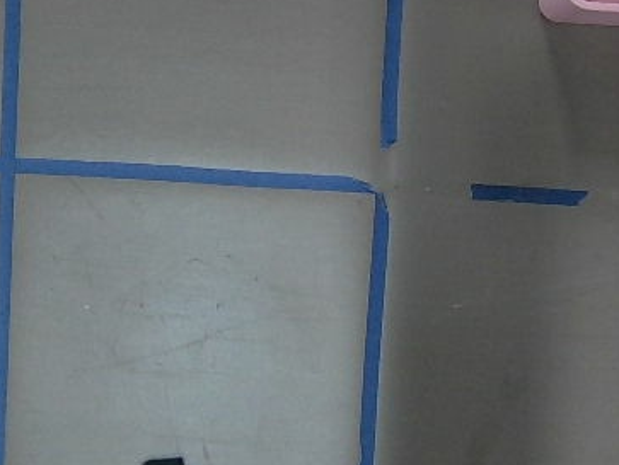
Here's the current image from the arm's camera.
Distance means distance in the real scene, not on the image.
distance the point at 401,251 to the point at 387,436: 12.3 cm.
depth reading for the point at 166,143: 51.1 cm.
sensor-to-point at 352,210 distance: 50.7 cm.
the point at 500,399 depth from viewpoint: 51.5 cm.
the point at 72,464 depth from viewpoint: 54.3 cm.
estimated depth of the point at 474,222: 50.2 cm.
